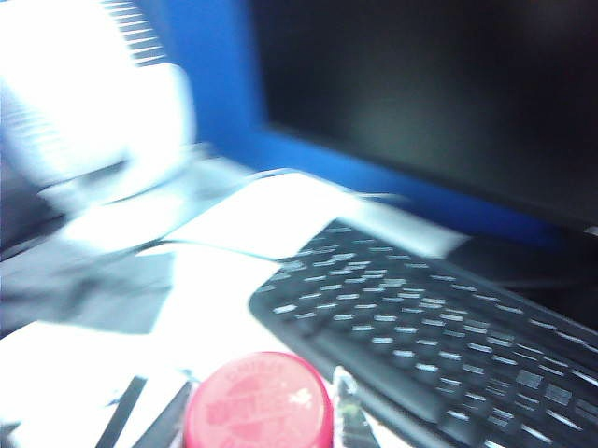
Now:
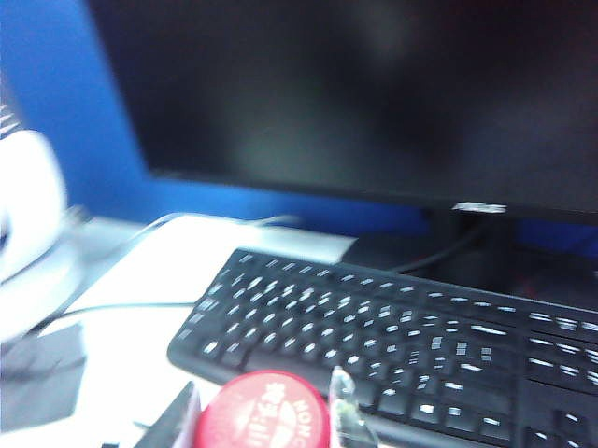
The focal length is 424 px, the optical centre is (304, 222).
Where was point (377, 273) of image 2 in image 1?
[482, 283]
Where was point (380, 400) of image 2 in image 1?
[447, 422]
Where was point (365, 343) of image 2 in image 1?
[445, 355]
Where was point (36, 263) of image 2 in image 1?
[157, 188]
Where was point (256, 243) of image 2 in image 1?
[357, 216]
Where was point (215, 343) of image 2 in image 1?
[293, 307]
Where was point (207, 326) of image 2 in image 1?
[290, 287]
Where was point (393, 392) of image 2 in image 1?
[467, 418]
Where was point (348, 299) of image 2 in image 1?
[442, 302]
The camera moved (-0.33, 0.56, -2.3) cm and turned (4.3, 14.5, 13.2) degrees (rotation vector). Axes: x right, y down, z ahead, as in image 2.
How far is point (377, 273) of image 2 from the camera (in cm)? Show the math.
Same point in image 1: (482, 283)
Lens distortion: small
With the camera's turn undone = (482, 283) rotated by (-4.3, -14.5, -13.2) degrees = (379, 282)
Disparity in y = 282 − 273 = 9 px, too small to triangulate
Estimated depth ≈ 41.9 cm
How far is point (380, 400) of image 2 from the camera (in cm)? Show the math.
Same point in image 1: (447, 422)
Lens distortion: small
With the camera's turn undone = (447, 422) rotated by (-4.3, -14.5, -13.2) degrees = (382, 422)
Disparity in y = 422 − 400 = 22 px
Pixels from centre = 422 − 222 = 200 px
Depth = (focal length × move down − pixels from centre × move ahead) ÷ disparity = (424 × 0.56 − 200 × (-2.3)) ÷ 22 = (237.44 − (-460)) ÷ 22 = 697.44 ÷ 22 = 31.7 cm
